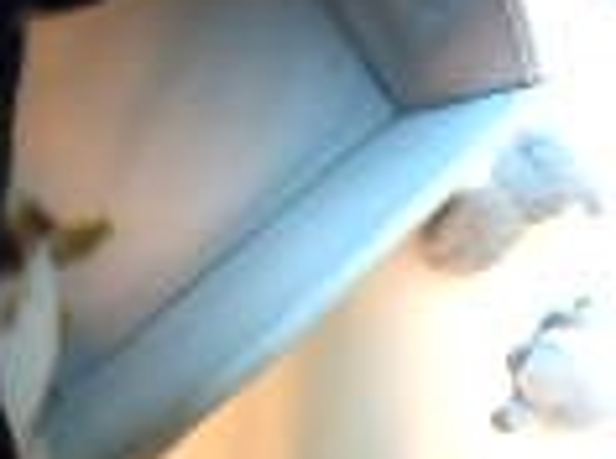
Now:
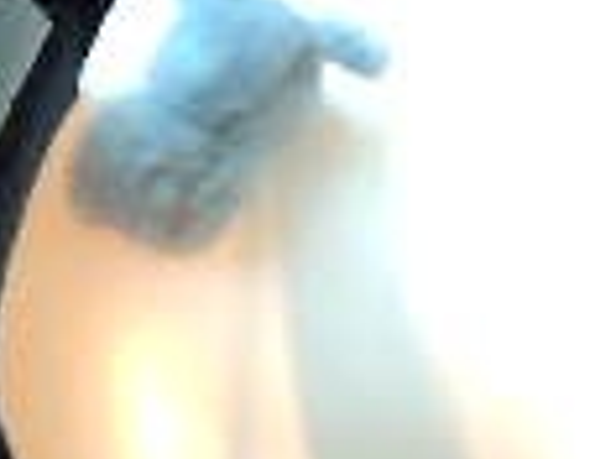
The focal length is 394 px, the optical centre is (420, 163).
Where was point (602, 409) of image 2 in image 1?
[569, 441]
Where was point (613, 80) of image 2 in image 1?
out of view
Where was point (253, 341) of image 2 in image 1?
[433, 339]
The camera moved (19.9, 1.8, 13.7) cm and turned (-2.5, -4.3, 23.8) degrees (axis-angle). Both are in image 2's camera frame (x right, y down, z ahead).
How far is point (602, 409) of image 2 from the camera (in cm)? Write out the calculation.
Same point in image 1: (569, 441)
Lens distortion: too large to triangulate
Depth by eye ≈ 29.3 cm
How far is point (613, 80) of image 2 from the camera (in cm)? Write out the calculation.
Same point in image 1: out of view, so can't triangulate
Depth by eye ≈ 34.1 cm
